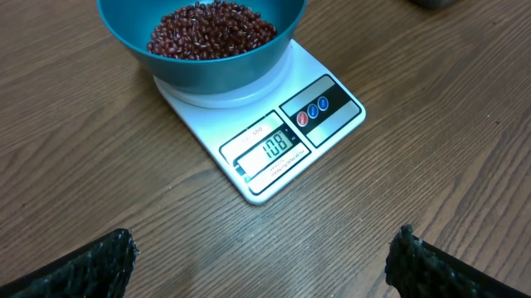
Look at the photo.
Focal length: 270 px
Question: Question for the scene: gripper goes 6 cm ahead in its facing direction — is the bowl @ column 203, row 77 still beyond it?
Answer: Yep.

Question: Question for the scene: gripper goes 39 cm ahead in its facing direction — is the scale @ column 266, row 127 still beyond it?
Answer: Nope.

Question: Question for the scene: gripper goes 10 cm ahead in its facing direction — is the display @ column 275, row 144 still beyond it?
Answer: Yep.

Question: Vertical offset of the bowl w.r.t. gripper axis, end-effector frame.
Answer: Up by 3.3 cm.

Question: Which way, and how far, should the hand shift sideways to be centered on the display @ column 275, row 144?
Answer: Right by 0.9 cm.

Question: Relative to where the hand is now, is the bowl left or right?
Answer: Left.

Question: Gripper aimed at the scale, within 0.8 cm?
Answer: Nope.

